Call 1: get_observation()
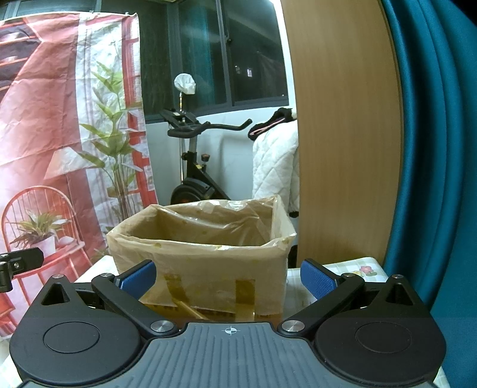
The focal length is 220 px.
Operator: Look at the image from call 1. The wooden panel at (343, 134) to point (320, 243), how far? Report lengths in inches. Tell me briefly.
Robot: roughly 14.1 inches
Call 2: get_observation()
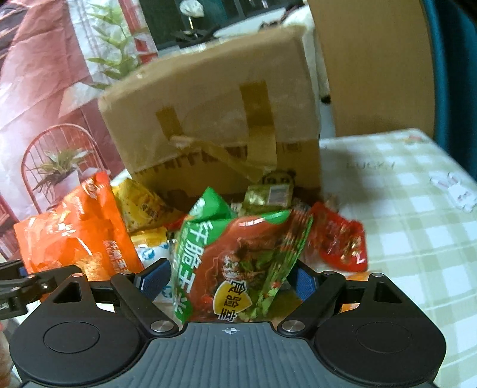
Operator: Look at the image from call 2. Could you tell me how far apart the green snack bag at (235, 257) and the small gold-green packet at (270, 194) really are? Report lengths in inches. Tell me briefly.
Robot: Straight line: 6.2 inches.
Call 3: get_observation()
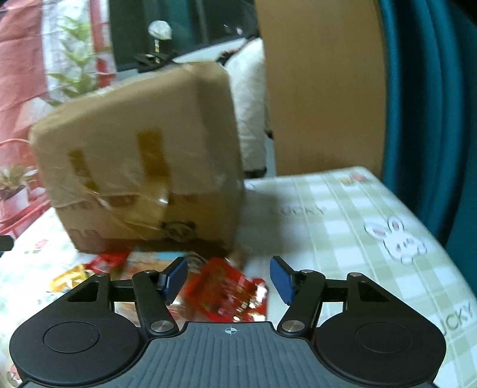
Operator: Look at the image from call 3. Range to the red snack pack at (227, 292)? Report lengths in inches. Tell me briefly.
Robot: Close to 8.3 inches.
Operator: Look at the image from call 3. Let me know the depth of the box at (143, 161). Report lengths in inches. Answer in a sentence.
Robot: Its depth is about 8.4 inches.
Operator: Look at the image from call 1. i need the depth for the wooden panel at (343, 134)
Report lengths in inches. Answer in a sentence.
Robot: That's 20.9 inches.
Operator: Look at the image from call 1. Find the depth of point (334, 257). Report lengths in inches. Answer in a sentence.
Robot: I'd say 26.6 inches.
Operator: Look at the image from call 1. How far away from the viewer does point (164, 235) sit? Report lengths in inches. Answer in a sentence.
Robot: The depth is 19.5 inches.
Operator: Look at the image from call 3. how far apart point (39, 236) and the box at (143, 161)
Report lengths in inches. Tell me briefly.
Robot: Somewhere around 17.6 inches.
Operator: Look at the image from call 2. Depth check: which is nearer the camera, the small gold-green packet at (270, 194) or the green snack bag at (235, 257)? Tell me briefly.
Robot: Going with the green snack bag.
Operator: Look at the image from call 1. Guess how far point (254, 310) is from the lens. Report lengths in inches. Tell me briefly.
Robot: About 12.4 inches.
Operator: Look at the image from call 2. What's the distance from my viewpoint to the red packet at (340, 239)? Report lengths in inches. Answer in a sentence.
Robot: I'd say 8.4 inches.
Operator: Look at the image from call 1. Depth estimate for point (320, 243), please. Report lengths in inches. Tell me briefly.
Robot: Around 27.1 inches.
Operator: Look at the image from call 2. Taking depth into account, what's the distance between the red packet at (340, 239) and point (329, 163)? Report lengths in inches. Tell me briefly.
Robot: Looks like 7.5 inches.
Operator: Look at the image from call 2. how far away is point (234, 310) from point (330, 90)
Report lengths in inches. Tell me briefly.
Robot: Close to 24.4 inches.
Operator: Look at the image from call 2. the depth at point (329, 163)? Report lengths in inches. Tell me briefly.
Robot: Depth: 14.0 inches.
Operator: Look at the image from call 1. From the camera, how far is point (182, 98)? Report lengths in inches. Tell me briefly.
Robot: About 66.0 inches.
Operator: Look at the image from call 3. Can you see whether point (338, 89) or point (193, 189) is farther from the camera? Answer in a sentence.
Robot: Point (338, 89) is further.
